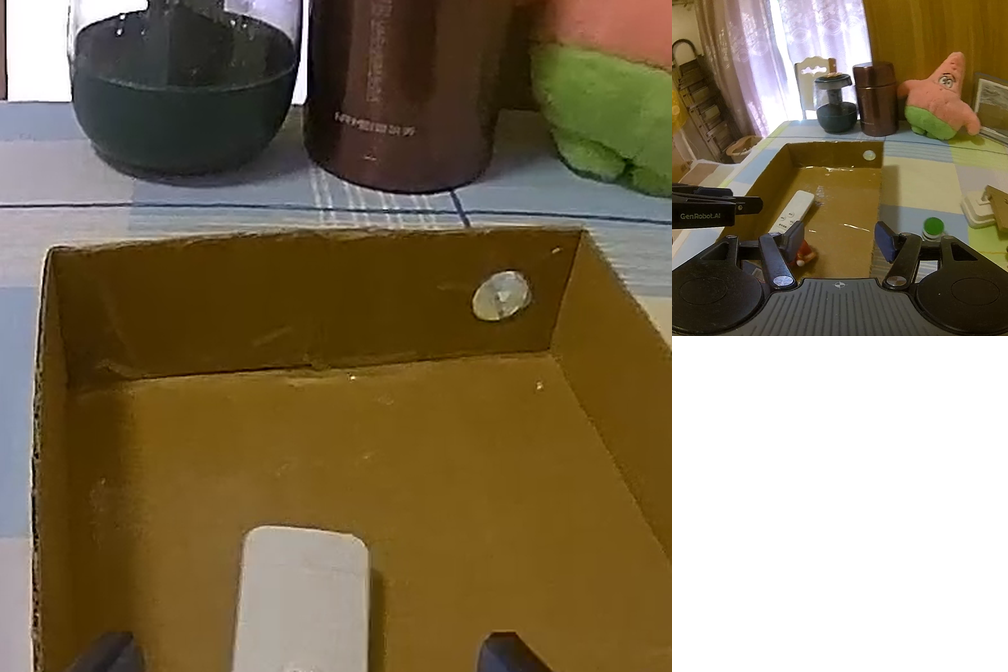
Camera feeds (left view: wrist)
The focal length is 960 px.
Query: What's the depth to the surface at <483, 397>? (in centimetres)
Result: 38.7 centimetres
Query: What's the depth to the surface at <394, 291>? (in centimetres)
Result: 37.9 centimetres
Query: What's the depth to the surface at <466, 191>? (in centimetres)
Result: 53.0 centimetres
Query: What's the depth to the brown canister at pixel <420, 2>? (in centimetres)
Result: 46.6 centimetres
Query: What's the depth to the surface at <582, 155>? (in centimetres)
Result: 54.5 centimetres
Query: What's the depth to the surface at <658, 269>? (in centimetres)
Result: 48.2 centimetres
